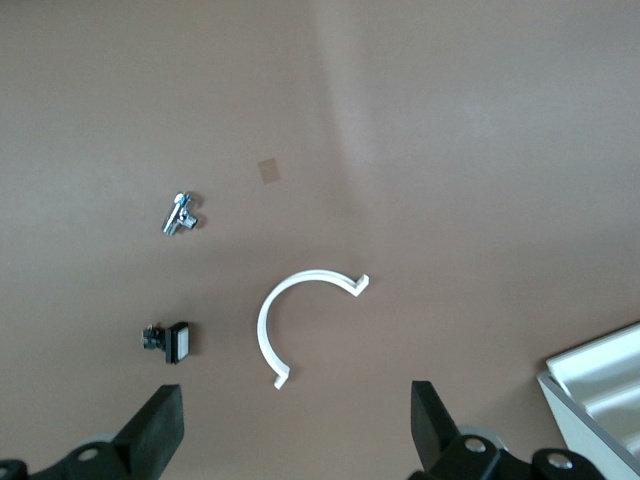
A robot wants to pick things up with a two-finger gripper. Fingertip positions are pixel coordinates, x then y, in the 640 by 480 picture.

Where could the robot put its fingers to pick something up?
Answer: [[265, 286], [283, 300]]

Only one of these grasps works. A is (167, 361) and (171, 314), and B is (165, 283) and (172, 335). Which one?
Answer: A

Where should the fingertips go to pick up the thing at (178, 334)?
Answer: [[171, 311], [177, 368]]

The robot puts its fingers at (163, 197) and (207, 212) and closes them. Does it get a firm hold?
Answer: Yes

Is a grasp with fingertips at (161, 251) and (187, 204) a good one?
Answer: No

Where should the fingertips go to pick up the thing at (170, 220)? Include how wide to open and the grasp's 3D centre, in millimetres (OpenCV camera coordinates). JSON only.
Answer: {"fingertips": [[166, 207], [204, 226]], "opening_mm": 57, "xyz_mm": [-184, -36, 517]}

